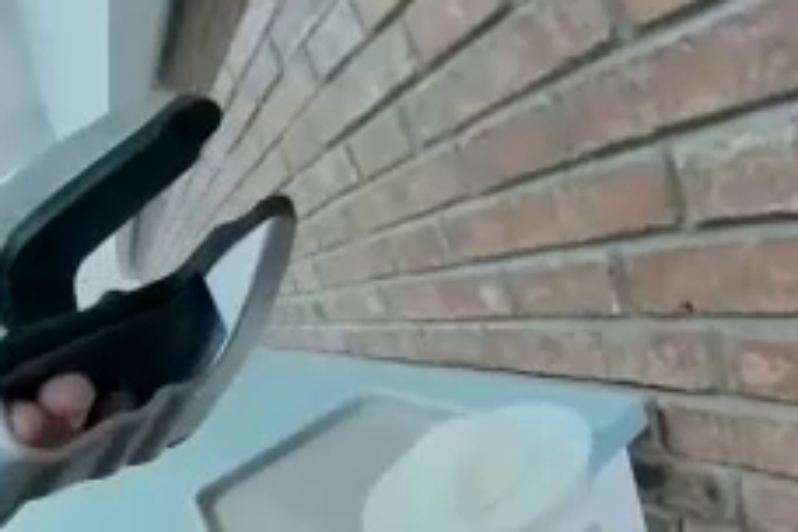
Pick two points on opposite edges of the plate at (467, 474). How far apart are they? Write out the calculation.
Physical size: about 16.4 cm
Opposite edges: (360, 526), (591, 433)
Size in pixels = sqrt((591 - 360)^2 + (526 - 433)^2) = 249 px
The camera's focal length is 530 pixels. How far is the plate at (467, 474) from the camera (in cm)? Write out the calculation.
Distance from the camera = focal length * physical size / size in pixels = 530 * 16.4 / 249 = 34.9 cm
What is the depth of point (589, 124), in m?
0.326
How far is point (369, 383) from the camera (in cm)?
73.2
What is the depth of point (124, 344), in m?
0.133
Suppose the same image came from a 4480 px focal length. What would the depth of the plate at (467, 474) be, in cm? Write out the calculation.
Distance from the camera = focal length * physical size / size in pixels = 4480 * 16.4 / 249 = 295.1 cm
